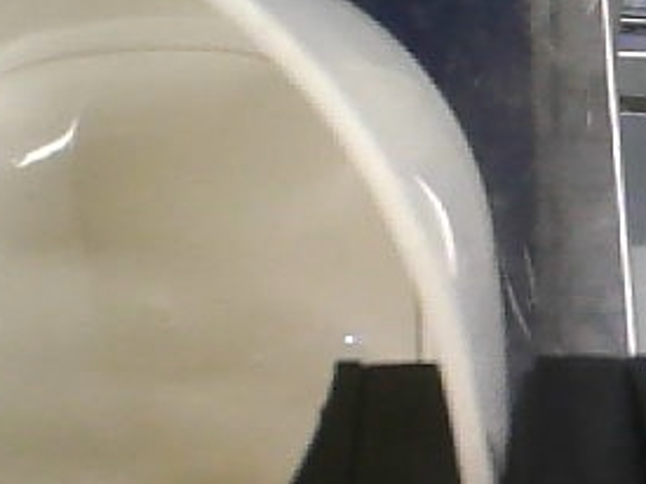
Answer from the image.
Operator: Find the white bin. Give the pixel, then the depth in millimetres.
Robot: column 97, row 191, 190 mm
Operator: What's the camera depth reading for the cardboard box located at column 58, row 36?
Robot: I don't see any cardboard box in this image.
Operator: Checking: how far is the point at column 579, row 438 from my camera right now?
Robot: Its depth is about 97 mm.
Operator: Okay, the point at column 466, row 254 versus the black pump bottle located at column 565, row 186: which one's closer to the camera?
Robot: I can't spot any black pump bottle.
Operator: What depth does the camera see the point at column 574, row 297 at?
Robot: Roughly 271 mm from the viewpoint.
